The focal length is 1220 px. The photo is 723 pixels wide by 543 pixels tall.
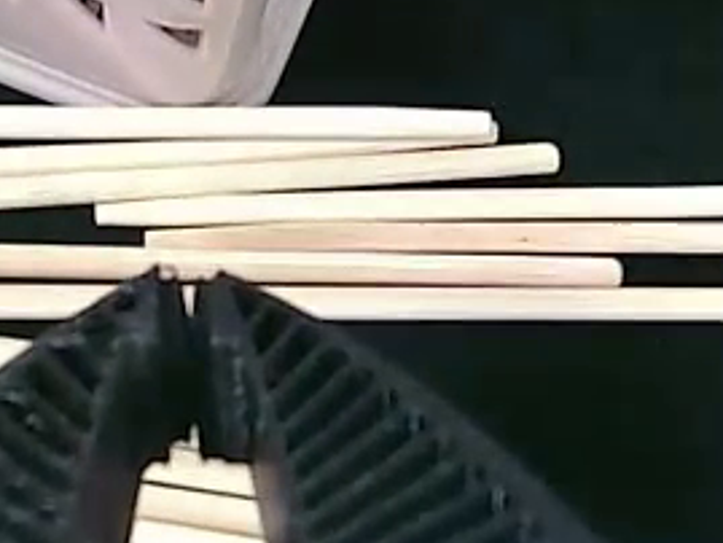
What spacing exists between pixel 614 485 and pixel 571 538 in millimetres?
116

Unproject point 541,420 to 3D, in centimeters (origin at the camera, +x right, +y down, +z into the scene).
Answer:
(3.0, 2.4, 21.0)

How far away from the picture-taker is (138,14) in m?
0.18

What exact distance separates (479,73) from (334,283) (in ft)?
0.17

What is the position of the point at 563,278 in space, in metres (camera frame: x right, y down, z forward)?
(0.035, 0.001, 0.215)

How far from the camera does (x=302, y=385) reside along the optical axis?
4.53 inches

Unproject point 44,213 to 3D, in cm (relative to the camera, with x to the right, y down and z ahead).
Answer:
(-5.5, -1.0, 20.7)

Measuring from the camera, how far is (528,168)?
220 millimetres

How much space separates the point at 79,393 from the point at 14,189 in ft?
0.33

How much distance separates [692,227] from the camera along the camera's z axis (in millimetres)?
222

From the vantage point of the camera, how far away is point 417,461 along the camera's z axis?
4.13 inches

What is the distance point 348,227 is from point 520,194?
0.03 m

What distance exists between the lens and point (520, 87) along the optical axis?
0.750 feet

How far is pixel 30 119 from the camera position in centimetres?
20.7

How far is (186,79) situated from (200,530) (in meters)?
0.07

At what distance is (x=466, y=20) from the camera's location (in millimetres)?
232

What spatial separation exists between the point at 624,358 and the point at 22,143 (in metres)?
0.11

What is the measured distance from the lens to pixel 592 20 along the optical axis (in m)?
0.23
